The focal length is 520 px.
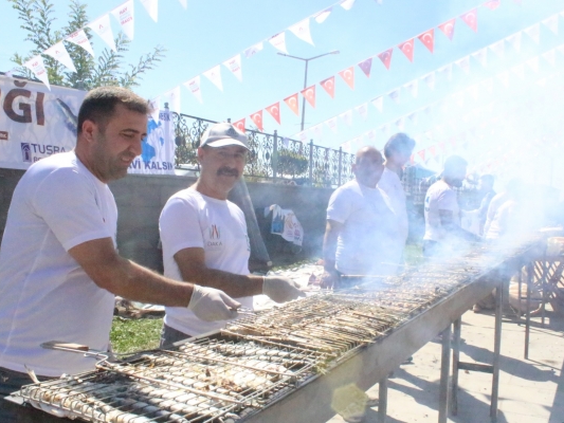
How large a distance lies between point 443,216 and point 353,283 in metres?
2.37

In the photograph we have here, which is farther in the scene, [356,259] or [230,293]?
[356,259]

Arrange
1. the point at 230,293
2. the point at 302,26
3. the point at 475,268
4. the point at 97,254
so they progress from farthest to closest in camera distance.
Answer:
1. the point at 302,26
2. the point at 475,268
3. the point at 230,293
4. the point at 97,254

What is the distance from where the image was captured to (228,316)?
174 centimetres

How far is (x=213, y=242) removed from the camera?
2433mm

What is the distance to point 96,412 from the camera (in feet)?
3.67

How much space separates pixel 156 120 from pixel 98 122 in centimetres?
632

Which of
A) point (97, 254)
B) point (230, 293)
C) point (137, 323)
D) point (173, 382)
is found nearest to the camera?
point (173, 382)

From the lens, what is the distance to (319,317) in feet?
6.71

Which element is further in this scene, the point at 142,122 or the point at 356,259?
the point at 356,259

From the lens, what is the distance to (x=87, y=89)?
734cm

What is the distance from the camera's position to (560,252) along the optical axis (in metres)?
7.57

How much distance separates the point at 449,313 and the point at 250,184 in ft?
25.6

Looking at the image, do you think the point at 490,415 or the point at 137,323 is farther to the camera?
the point at 137,323

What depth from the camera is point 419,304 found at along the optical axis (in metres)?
2.34

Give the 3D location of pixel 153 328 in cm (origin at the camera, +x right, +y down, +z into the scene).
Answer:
(-136, 125, 556)

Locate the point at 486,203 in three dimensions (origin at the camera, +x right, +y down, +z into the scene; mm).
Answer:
(3978, -154, 10026)

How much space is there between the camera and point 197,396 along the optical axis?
4.08 ft

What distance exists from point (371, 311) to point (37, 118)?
17.5 feet

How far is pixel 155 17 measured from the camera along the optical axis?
6.03m

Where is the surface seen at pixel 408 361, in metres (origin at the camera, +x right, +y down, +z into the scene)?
(1.32, 1.55, 5.36)

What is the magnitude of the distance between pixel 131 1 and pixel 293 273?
5144 mm

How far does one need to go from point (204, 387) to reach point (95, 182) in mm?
851
